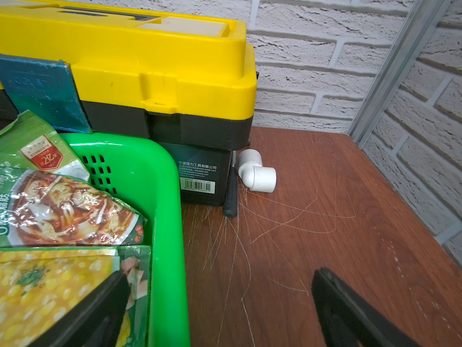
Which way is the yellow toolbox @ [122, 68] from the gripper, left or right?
left
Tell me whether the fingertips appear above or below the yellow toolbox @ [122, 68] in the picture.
below
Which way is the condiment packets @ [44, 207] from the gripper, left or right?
left
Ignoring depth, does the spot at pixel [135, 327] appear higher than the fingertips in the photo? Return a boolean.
false
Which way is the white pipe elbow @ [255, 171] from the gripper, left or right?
right
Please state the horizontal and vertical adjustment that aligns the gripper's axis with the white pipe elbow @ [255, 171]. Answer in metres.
right: 0.043 m, down: 0.035 m
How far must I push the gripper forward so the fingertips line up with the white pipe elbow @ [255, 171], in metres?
0.184 m
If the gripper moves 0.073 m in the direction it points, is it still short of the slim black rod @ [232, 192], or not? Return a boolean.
true
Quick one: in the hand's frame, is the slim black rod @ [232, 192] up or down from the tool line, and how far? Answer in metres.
down: 0.055 m
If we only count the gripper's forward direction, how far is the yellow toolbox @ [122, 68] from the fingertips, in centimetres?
9.5 cm
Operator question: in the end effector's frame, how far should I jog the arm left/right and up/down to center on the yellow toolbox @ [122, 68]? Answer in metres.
left: 0.076 m, up: 0.087 m
